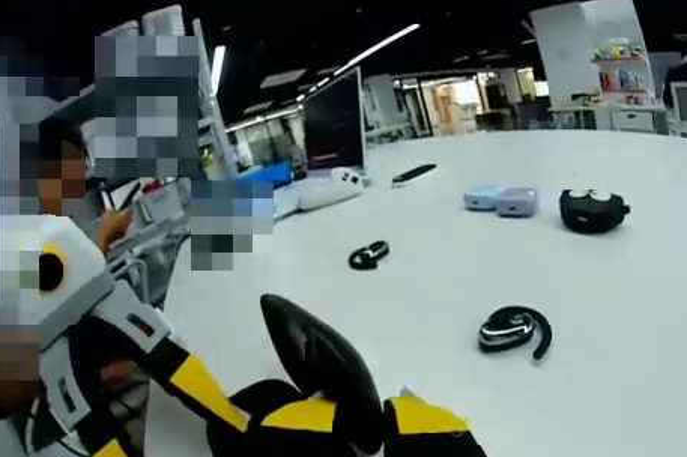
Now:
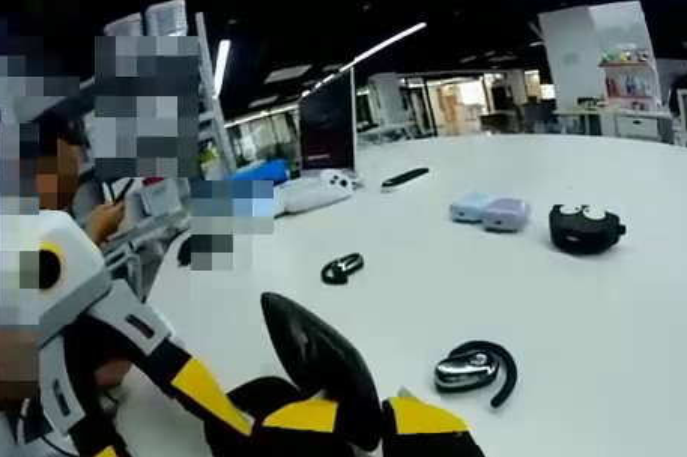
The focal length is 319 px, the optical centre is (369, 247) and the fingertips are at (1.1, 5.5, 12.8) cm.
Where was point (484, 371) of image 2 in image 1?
[521, 330]
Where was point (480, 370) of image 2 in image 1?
[517, 330]
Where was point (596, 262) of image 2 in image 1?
[605, 241]
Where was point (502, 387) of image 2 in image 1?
[539, 345]
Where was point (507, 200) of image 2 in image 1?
[517, 189]
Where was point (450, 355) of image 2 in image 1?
[489, 319]
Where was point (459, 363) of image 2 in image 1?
[497, 325]
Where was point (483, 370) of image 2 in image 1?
[520, 329]
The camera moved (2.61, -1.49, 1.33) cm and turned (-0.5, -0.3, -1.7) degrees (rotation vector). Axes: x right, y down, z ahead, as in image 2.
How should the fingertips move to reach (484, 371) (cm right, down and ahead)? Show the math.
In image 1: (521, 330)
Lens distortion: too large to triangulate
Depth by eye ≈ 14.3 cm
Right of the camera ≈ 5.8 cm
Down from the camera ≈ 6.2 cm
From the fingertips = (right, down, depth) - fingertips = (5.8, 6.2, 14.3) - (1.1, 5.5, 12.8) = (4.7, 0.7, 1.5) cm
Between the fingers? no
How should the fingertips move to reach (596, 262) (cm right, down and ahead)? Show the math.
In image 1: (605, 241)
Lens distortion: too large to triangulate
Depth by eye ≈ 21.3 cm
Right of the camera ≈ 18.7 cm
Down from the camera ≈ 1.2 cm
From the fingertips = (right, down, depth) - fingertips = (18.7, 1.2, 21.3) - (1.1, 5.5, 12.8) = (17.6, -4.3, 8.5) cm
Between the fingers? no
